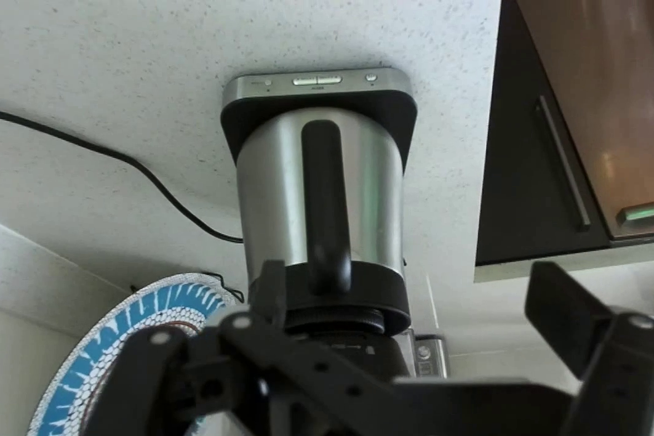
Width-wise, the handle comes in at 27mm.
The length of the handle is about 119mm.
